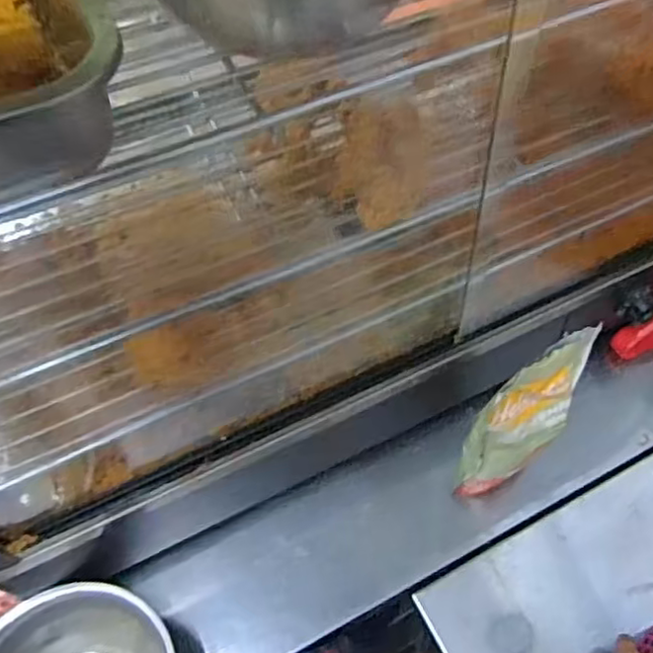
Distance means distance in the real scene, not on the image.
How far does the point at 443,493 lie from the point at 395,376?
146mm

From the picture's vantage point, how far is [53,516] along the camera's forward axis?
547mm

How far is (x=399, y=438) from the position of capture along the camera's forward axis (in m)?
0.706

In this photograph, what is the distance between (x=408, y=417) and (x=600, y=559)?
241 millimetres

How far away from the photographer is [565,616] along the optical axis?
578mm

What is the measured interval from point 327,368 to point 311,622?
0.261 m

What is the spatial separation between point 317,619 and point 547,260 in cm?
42.7

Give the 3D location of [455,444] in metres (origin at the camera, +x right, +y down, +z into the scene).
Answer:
(0.140, 0.126, 0.688)

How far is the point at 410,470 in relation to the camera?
690 mm

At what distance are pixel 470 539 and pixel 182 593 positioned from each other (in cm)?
29.6

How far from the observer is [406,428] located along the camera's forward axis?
70.2 centimetres

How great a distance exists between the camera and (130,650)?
617mm

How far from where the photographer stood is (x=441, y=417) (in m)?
0.698

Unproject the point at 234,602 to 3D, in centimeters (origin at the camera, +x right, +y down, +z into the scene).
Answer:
(-8.9, 27.8, 66.3)

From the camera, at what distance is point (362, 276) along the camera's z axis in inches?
23.52

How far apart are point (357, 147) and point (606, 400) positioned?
75.4 cm

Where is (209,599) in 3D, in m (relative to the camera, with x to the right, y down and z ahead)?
(-0.113, 0.274, 0.664)

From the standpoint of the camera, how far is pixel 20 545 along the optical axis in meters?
0.539
